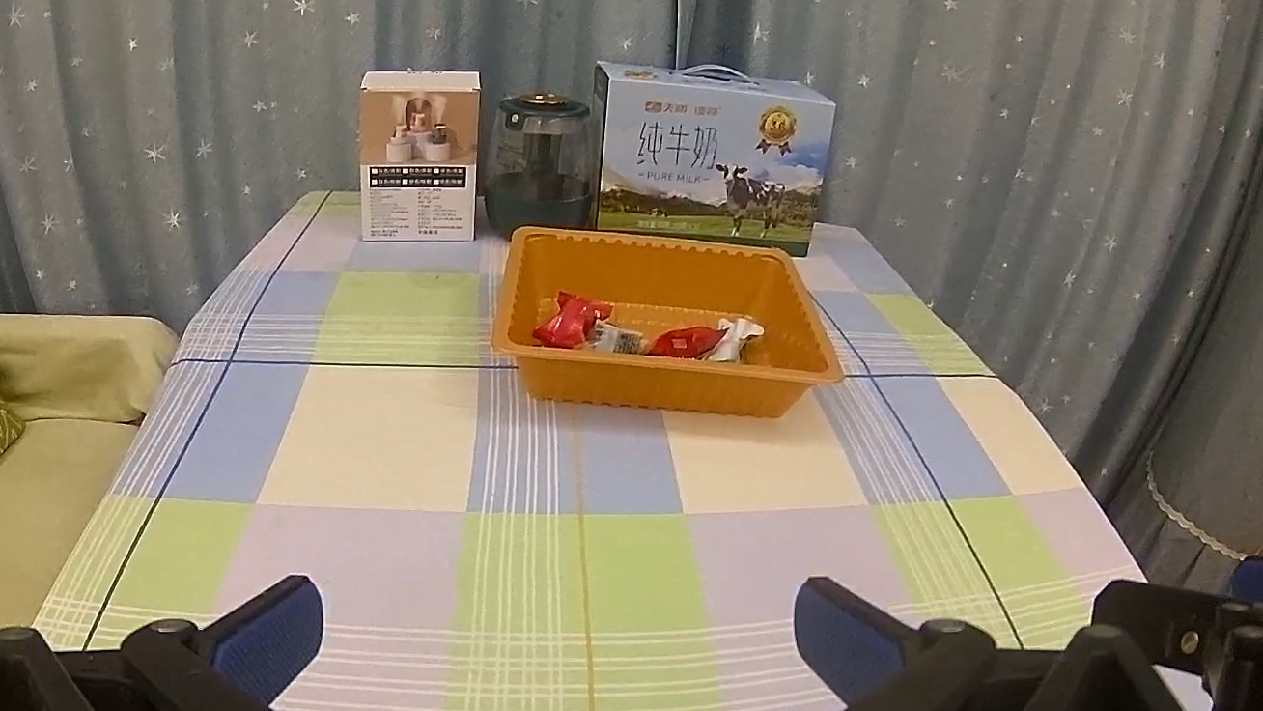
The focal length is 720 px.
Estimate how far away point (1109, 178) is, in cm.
98.4
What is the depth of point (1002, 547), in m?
0.469
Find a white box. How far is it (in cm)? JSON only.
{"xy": [420, 121], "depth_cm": 74.3}
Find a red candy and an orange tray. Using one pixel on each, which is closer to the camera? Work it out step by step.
Red candy: pixel (575, 317), depth ≈ 62.9 cm
Orange tray: pixel (661, 282), depth ≈ 69.8 cm
Depths: 62.9 < 69.8
Answer: red candy
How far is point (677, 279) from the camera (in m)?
0.696
